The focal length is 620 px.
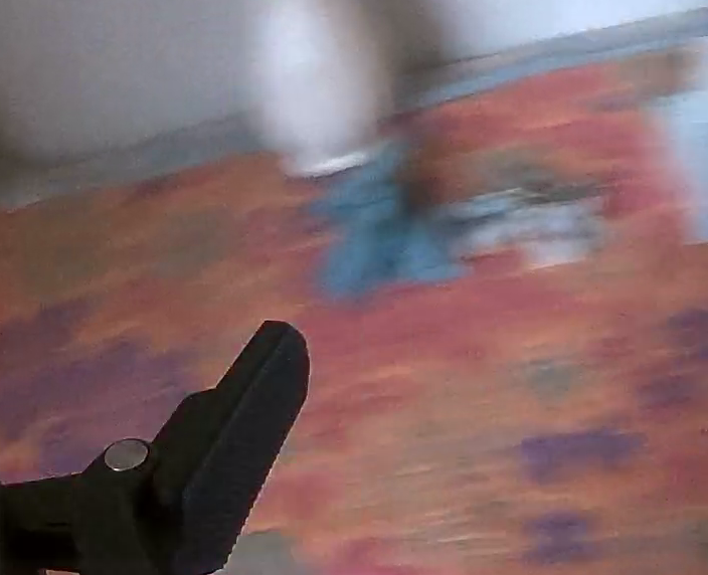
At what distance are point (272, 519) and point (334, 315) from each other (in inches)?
4.79

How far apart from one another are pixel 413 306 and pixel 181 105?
311mm

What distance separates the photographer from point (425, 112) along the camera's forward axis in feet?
1.50

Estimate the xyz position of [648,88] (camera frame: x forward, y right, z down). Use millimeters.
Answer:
(414, 222, -149)

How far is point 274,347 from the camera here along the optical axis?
0.361 feet

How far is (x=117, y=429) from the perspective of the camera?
326 mm

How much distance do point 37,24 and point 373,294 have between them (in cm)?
37.6

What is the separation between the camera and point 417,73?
505 millimetres

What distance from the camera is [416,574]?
9.49 inches

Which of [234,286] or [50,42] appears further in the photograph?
[50,42]

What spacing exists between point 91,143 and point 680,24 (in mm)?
568

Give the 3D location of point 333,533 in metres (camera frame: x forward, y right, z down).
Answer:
(0.263, -0.014, 0.110)

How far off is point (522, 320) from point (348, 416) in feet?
0.34

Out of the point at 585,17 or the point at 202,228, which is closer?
the point at 202,228

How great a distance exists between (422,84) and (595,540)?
1.246 feet

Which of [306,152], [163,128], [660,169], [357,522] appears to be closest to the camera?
[357,522]

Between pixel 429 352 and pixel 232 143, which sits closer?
pixel 429 352

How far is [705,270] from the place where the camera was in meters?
0.30

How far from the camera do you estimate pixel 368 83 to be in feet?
1.30

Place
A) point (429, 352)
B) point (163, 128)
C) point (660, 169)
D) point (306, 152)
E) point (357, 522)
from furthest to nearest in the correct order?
point (163, 128)
point (306, 152)
point (660, 169)
point (429, 352)
point (357, 522)

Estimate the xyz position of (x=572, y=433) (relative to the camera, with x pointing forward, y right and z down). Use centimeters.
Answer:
(26.4, 9.5, 6.9)

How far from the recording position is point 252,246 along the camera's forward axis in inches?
15.80

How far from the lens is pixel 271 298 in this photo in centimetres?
36.8
